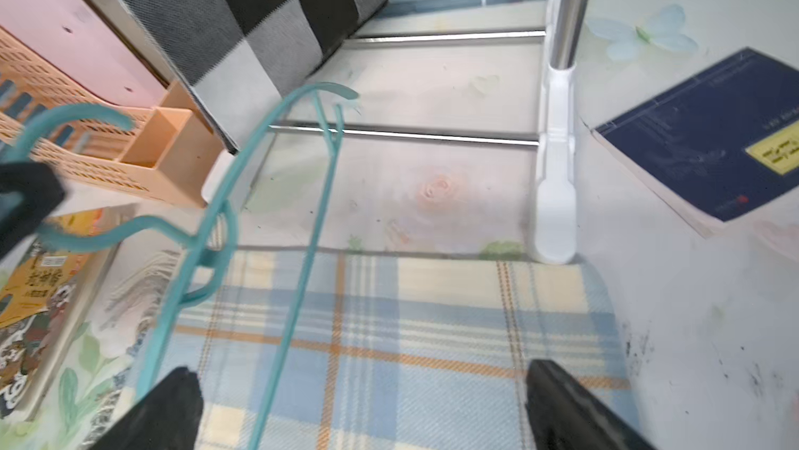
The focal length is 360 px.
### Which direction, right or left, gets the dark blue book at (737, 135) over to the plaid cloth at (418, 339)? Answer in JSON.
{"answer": "left"}

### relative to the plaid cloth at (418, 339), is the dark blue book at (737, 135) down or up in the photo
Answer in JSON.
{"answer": "up"}

